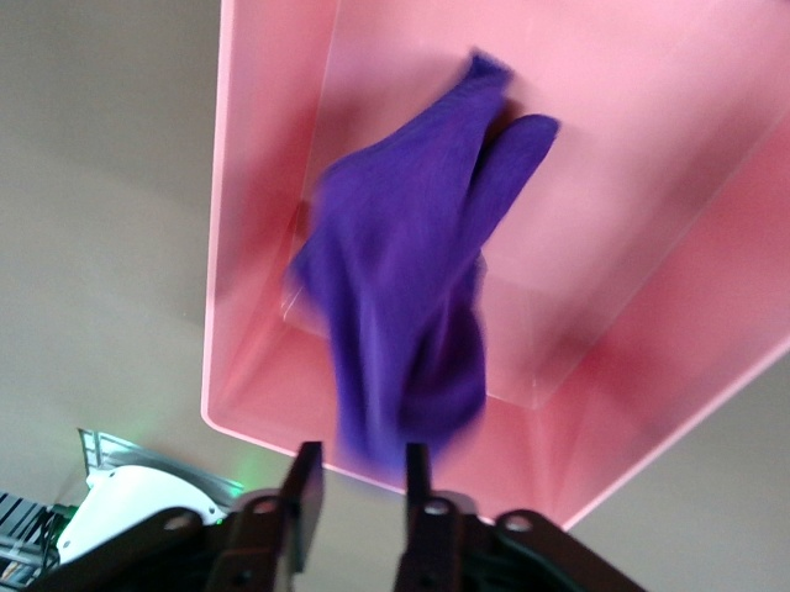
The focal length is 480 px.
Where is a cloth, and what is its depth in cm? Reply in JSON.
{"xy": [407, 308], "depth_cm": 20.3}
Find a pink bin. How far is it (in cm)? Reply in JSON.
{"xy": [617, 148], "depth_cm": 25.1}
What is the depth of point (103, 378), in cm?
47.5
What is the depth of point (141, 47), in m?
0.267
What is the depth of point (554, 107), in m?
0.245
